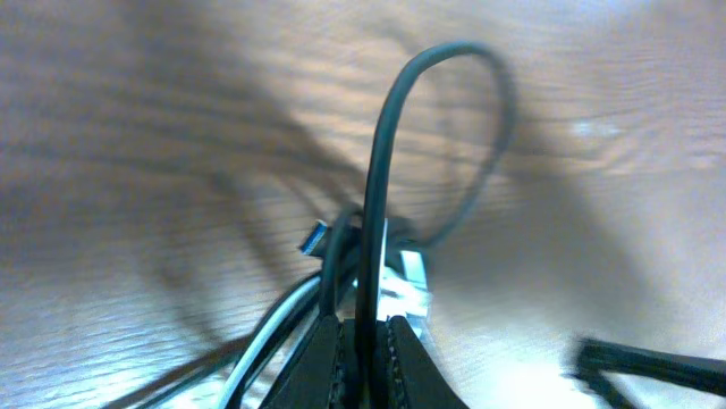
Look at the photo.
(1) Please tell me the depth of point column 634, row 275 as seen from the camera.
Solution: It's roughly 14.5 in from the lens.
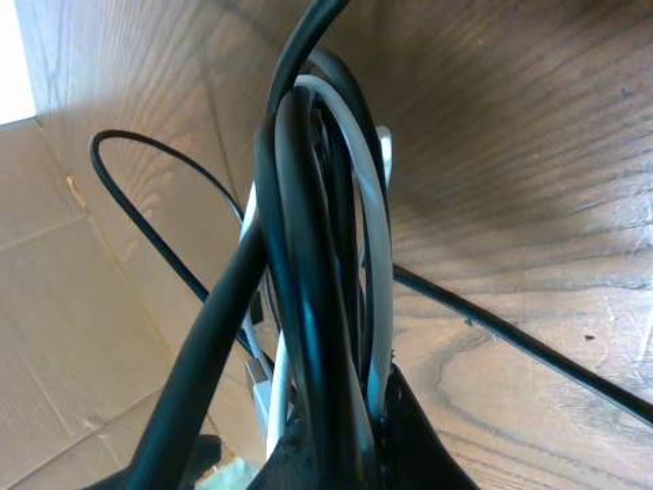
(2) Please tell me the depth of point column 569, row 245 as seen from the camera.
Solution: It's roughly 5.7 in from the lens.
